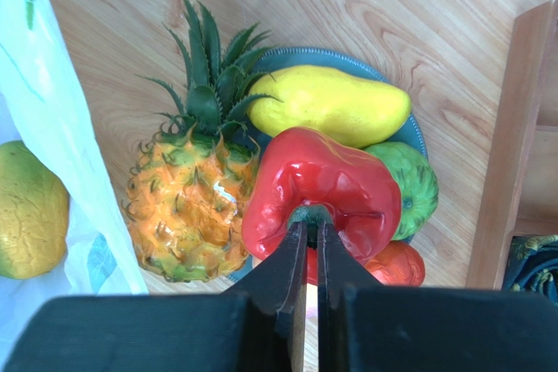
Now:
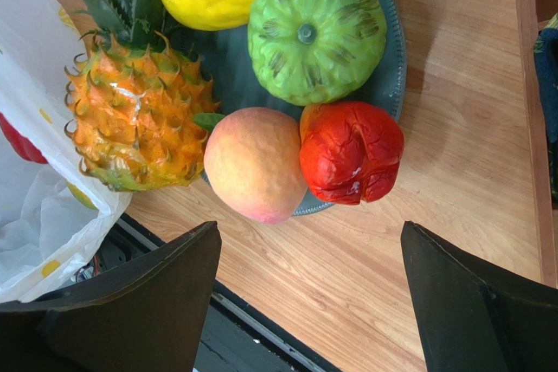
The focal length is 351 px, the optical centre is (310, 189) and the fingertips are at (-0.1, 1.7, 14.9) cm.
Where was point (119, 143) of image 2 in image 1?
[208, 243]
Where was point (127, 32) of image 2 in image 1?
[217, 126]
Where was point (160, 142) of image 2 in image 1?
[240, 243]
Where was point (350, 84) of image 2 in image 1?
[409, 235]
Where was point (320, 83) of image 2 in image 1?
[400, 234]
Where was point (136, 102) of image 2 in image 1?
[235, 207]
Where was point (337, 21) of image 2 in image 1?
[429, 203]
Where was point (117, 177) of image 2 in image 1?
[186, 271]
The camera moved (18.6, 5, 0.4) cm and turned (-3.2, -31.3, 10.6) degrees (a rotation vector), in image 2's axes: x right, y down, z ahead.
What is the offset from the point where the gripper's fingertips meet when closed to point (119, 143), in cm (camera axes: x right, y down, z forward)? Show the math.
Same point in image 1: (208, 243)
Lens distortion: small
Corrected for the turn = (208, 243) rotated by (3.2, 31.3, -10.6) degrees = (414, 222)
Shift in x = 414 - 119 = 295 px
Pixels from centre = 414 - 310 = 104 px
Depth = (focal length * move right - pixels from centre * move ahead) / shift = (351 * 18.6 - 104 * 0.4) / 295 = (6528.6 - 41.6) / 295 = 6487 / 295 = 22.0 cm
Right of the camera = (x - centre x) * depth / focal length = (119 - 310) * 22.0 / 351 = -12.0 cm
Down from the camera = (y - centre y) * depth / focal length = (143 - 189) * 22.0 / 351 = -2.9 cm
From the fingertips = (right, down, depth) - fingertips = (-12.0, -2.9, 22.0) - (-0.1, 1.7, 14.9) = (-11.9, -4.6, 7.1) cm
Between the fingers? no
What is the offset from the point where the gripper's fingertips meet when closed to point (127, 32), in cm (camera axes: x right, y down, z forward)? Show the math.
Same point in image 1: (217, 126)
Lens distortion: small
Corrected for the turn = (217, 126) rotated by (3.2, 31.3, -10.6) degrees = (400, 105)
Shift in x = 400 - 127 = 273 px
Pixels from centre = 400 - 310 = 90 px
Depth = (focal length * move right - pixels from centre * move ahead) / shift = (351 * 18.6 - 90 * 0.4) / 273 = (6528.6 - 36) / 273 = 6492.6 / 273 = 23.8 cm
Right of the camera: about -12.6 cm
Down from the camera: about -10.8 cm
From the fingertips = (right, down, depth) - fingertips = (-12.6, -10.8, 23.8) - (-0.1, 1.7, 14.9) = (-12.5, -12.5, 8.9) cm
Between the fingers? no
